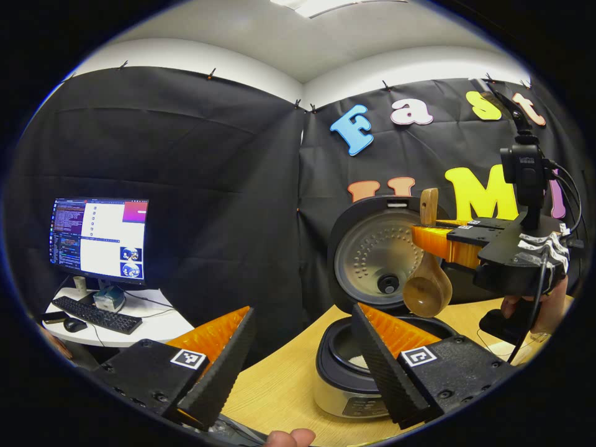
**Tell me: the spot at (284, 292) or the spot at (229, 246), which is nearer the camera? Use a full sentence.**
From the camera's viewpoint, the closer of the spot at (284, 292) and the spot at (229, 246) is the spot at (229, 246).

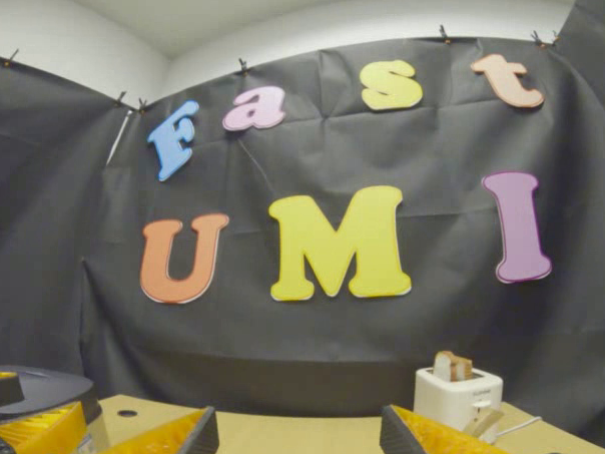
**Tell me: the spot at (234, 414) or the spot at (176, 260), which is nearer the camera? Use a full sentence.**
From the camera's viewpoint, the closer of the spot at (234, 414) and the spot at (176, 260) is the spot at (234, 414).

